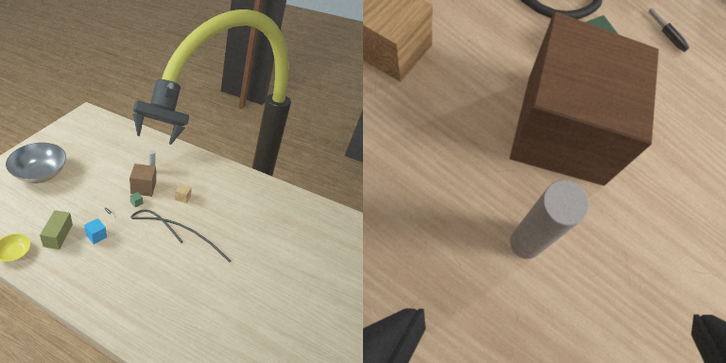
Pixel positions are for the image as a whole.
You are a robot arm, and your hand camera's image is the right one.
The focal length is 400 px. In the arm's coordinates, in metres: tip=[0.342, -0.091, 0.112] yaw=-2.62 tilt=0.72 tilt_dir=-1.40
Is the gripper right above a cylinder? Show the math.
Cylinder: pixel (549, 218)
Where the gripper would land if lowered straight down: (512, 327)
Offset right in the picture: about -0.001 m
Offset up in the picture: about 0.036 m
Picture right, in the arm's axes = (cos(yaw), sin(yaw)) = (cos(-2.62), sin(-2.62)) = (-0.867, -0.498)
Picture up, in the arm's axes = (-sin(yaw), cos(yaw)) = (0.498, -0.867)
Move = offset right * picture right + offset up * picture up = -0.001 * (-0.867, -0.498) + 0.036 * (0.498, -0.867) = (0.019, -0.031) m
New position = tip + move = (0.342, -0.091) + (0.019, -0.031) = (0.361, -0.122) m
Length of the move = sqrt(0.019^2 + (-0.031)^2) = 0.036 m
Lined up (within 0.02 m)? 0.036 >= 0.02, so no
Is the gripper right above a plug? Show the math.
Plug: pixel (671, 32)
Where the gripper would land if lowered straight down: (512, 327)
Offset right in the picture: about 0.106 m
Offset up in the picture: about 0.209 m
Picture right, in the arm's axes = (cos(yaw), sin(yaw)) = (cos(-2.62), sin(-2.62)) = (-0.867, -0.498)
Picture up, in the arm's axes = (-sin(yaw), cos(yaw)) = (0.498, -0.867)
Move = offset right * picture right + offset up * picture up = 0.106 * (-0.867, -0.498) + 0.209 * (0.498, -0.867) = (0.012, -0.234) m
New position = tip + move = (0.342, -0.091) + (0.012, -0.234) = (0.354, -0.325) m
Length of the move = sqrt(0.012^2 + (-0.234)^2) = 0.234 m
Lined up (within 0.02 m)? 0.234 >= 0.02, so no
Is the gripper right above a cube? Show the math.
Cube: pixel (587, 102)
Where the gripper would land if lowered straight down: (512, 327)
Offset right in the picture: about 0.018 m
Offset up in the picture: about 0.098 m
Picture right, in the arm's axes = (cos(yaw), sin(yaw)) = (cos(-2.62), sin(-2.62)) = (-0.867, -0.498)
Picture up, in the arm's axes = (-sin(yaw), cos(yaw)) = (0.498, -0.867)
Move = offset right * picture right + offset up * picture up = 0.018 * (-0.867, -0.498) + 0.098 * (0.498, -0.867) = (0.033, -0.094) m
New position = tip + move = (0.342, -0.091) + (0.033, -0.094) = (0.375, -0.185) m
Length of the move = sqrt(0.033^2 + (-0.094)^2) = 0.100 m
Lined up (within 0.02 m)? 0.100 >= 0.02, so no
